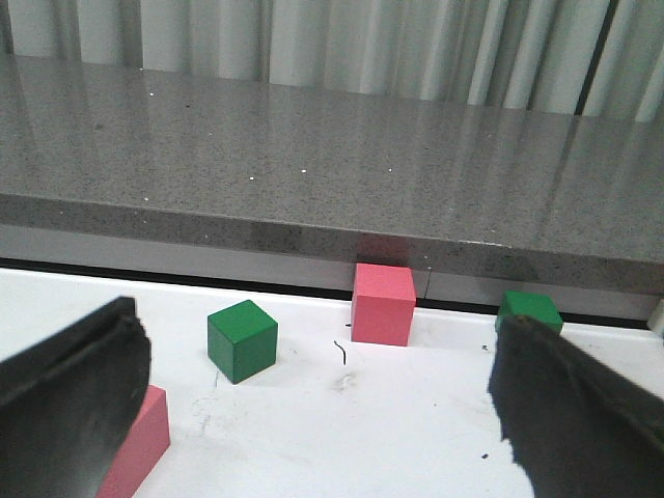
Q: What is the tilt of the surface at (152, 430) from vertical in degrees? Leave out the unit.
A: 1
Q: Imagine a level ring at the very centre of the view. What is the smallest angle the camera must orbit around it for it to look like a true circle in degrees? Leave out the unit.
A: 59
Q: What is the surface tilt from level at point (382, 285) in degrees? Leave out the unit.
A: 0
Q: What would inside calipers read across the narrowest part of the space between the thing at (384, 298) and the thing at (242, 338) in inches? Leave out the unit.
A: 3
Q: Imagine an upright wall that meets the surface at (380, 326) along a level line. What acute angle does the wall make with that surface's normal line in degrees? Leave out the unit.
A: 89
